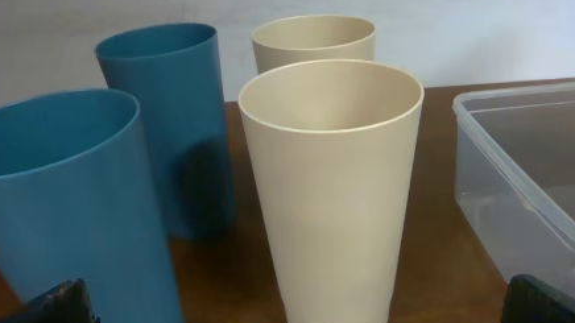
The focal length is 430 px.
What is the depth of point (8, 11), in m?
0.56
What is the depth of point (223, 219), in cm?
37.6
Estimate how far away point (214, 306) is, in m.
0.31
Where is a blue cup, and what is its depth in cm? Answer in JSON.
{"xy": [160, 59], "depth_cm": 28.2}
